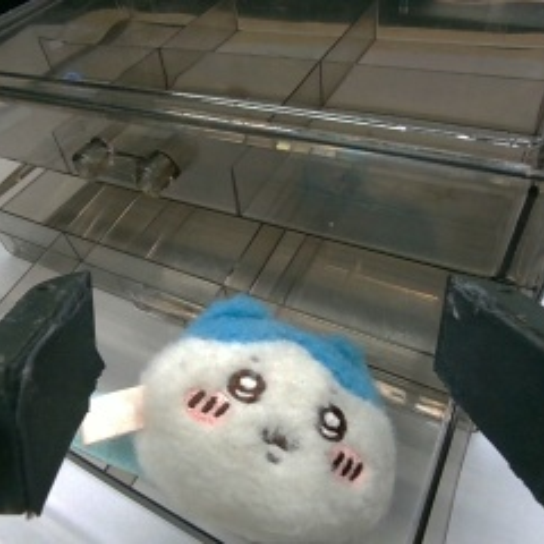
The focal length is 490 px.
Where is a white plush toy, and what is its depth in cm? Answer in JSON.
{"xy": [270, 422], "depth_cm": 10.6}
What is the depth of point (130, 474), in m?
0.115
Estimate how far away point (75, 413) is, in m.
0.084
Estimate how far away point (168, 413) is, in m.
0.109
